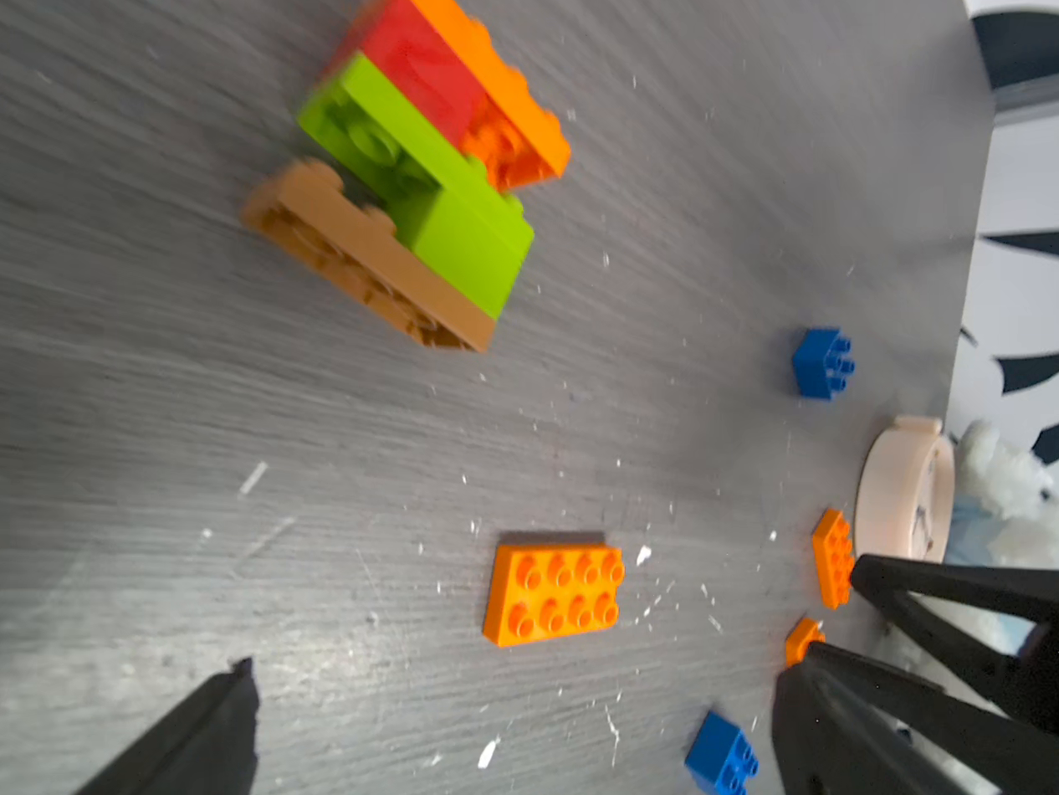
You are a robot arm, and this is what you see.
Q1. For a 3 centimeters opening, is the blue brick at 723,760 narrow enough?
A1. no

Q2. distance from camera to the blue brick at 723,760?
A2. 30 centimeters

